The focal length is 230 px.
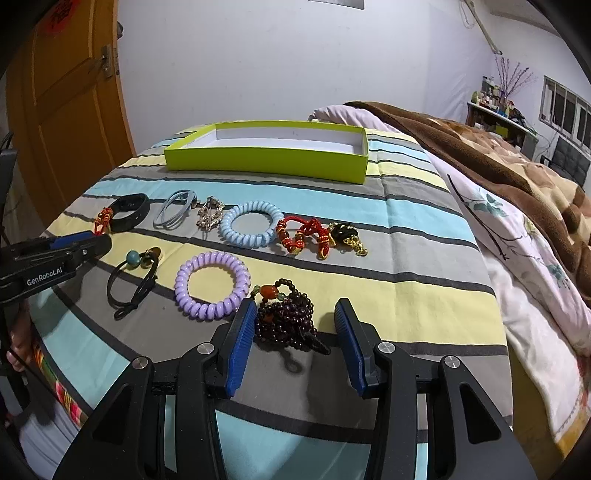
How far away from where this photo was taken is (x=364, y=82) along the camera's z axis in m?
1.160

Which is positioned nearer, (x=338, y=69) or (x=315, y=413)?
(x=315, y=413)

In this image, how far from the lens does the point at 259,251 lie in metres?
0.165

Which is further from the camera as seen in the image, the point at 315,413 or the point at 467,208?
the point at 467,208

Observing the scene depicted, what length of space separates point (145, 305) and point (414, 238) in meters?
0.210

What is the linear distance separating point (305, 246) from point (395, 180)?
0.153 m

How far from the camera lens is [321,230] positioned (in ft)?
0.537

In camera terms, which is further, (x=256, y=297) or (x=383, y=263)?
(x=383, y=263)

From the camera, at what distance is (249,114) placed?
116.8 cm

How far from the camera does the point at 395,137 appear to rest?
15.15 inches

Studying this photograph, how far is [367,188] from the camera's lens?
230mm

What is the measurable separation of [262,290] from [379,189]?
0.174 metres

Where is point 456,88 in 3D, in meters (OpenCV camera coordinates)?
(1.454, -1.432, 1.247)

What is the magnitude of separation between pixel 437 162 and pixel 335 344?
472mm

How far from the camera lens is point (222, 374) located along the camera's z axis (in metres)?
0.067

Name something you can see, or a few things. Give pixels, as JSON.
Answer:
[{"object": "dark bead bracelet", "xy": [288, 319]}]

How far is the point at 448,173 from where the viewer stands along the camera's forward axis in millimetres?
365

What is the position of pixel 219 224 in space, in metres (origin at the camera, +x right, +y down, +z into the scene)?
(-0.064, -0.020, 0.188)
